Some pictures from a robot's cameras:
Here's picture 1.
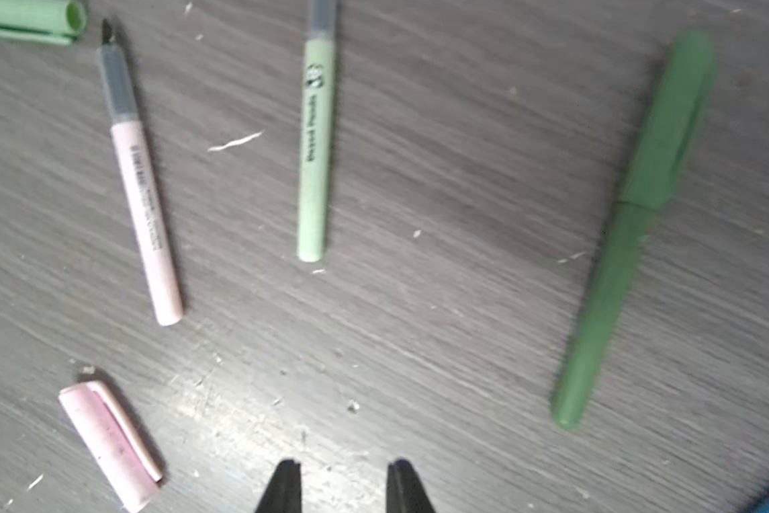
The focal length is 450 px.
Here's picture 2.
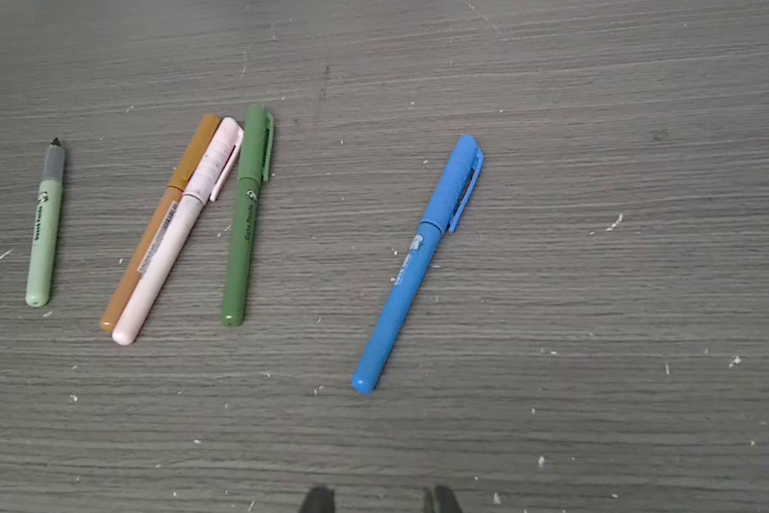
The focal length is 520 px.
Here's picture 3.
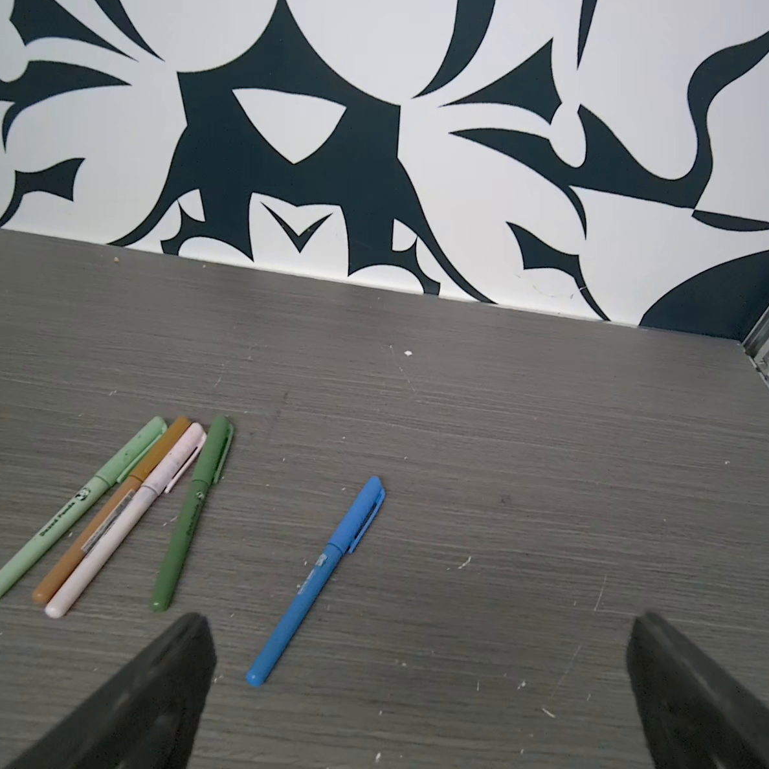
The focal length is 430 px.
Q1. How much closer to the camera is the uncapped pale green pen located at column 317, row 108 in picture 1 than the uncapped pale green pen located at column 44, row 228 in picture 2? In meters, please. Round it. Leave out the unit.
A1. 0.12

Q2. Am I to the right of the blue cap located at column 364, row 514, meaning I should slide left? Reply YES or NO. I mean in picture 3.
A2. YES

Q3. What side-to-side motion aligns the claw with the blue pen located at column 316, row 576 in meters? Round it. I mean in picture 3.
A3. 0.06 left

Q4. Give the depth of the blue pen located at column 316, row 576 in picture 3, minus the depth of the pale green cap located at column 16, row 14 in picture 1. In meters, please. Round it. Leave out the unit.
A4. 0.08

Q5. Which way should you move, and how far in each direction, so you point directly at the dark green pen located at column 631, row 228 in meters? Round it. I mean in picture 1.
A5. 0.10 right; 0.01 up

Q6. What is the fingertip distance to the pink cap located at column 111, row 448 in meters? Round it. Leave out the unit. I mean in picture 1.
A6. 0.14

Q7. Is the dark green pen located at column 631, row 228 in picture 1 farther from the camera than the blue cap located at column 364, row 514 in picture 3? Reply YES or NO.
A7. NO

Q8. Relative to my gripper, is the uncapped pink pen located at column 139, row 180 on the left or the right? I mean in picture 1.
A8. left

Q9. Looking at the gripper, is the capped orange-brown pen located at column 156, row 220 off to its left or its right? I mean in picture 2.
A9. left

